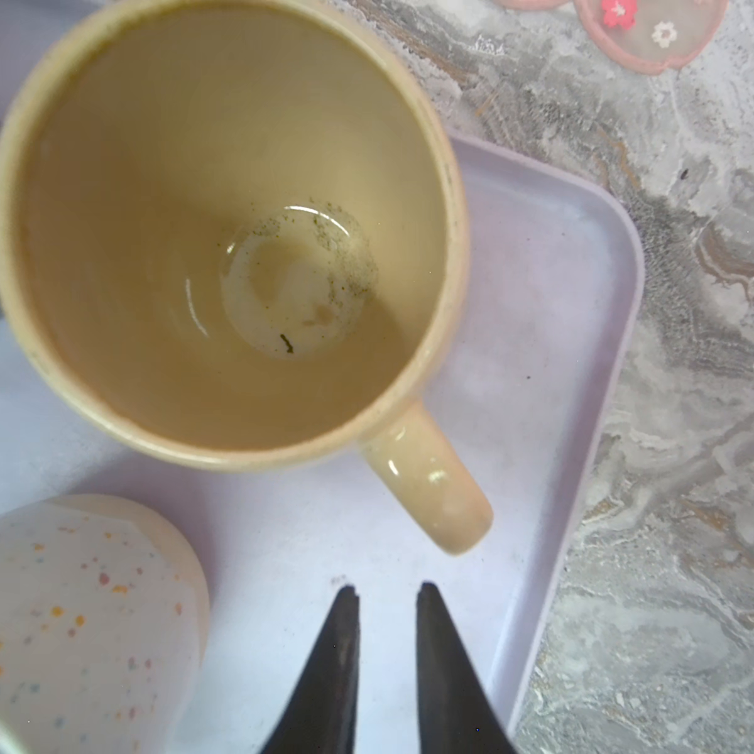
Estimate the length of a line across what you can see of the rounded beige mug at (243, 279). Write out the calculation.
Physical size ≈ 8.6 cm
Edge pixels: (0, 300), (468, 261)
Size in pixels = √((468 − 0)² + (300 − 261)²) = 470 px
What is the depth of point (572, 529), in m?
0.166
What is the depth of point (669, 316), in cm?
18.2
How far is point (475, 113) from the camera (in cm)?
17.2
